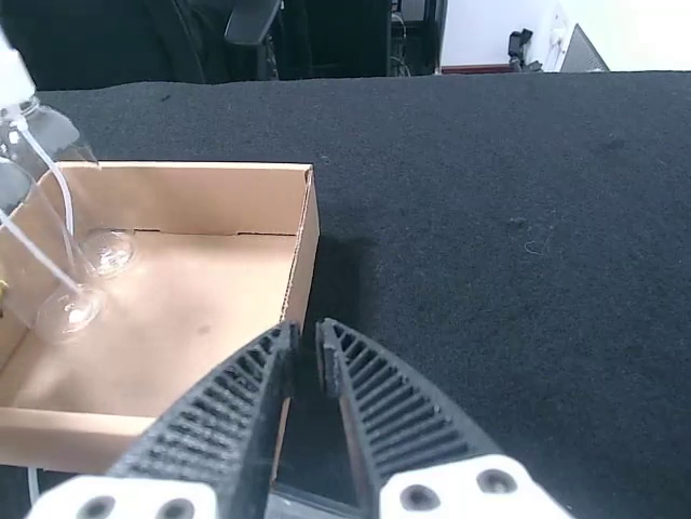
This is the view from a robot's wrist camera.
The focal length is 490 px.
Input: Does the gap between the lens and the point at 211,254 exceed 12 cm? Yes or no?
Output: yes
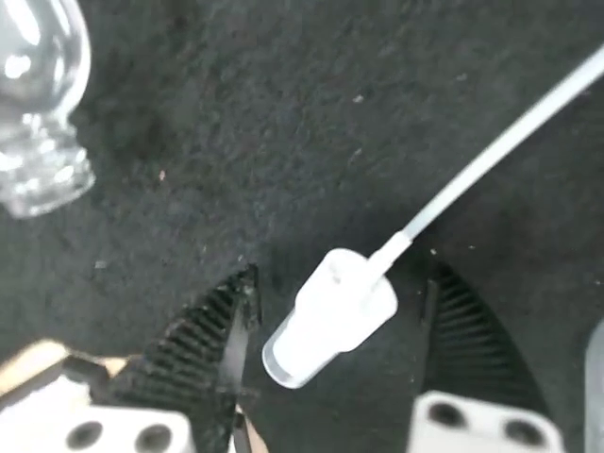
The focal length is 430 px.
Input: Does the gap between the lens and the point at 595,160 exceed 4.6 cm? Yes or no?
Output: yes
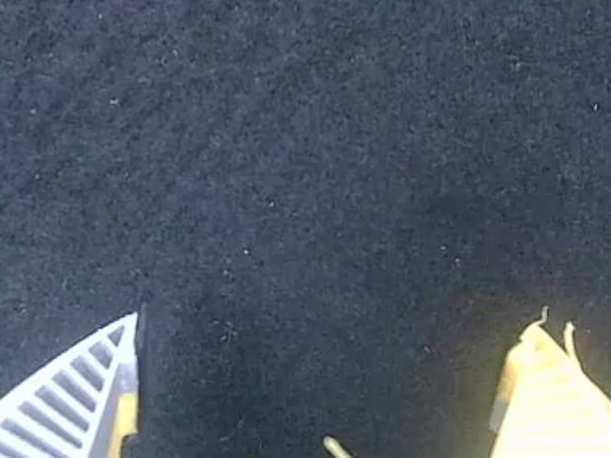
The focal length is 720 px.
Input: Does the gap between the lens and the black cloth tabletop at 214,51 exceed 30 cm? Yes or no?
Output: no
